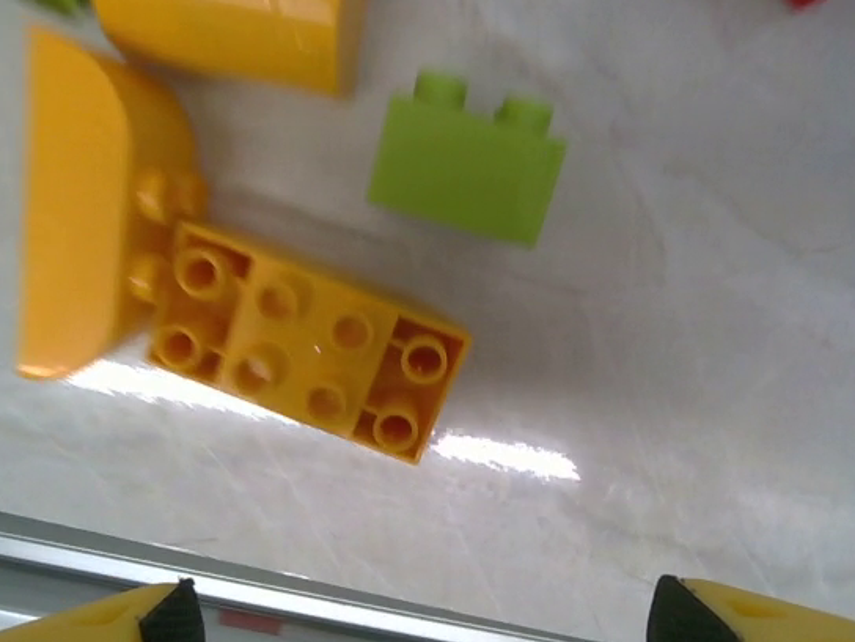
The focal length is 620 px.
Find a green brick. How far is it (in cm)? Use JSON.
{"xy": [469, 172], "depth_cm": 10.7}
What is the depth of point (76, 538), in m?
0.167
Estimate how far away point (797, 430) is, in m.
0.151
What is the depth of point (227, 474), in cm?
15.9
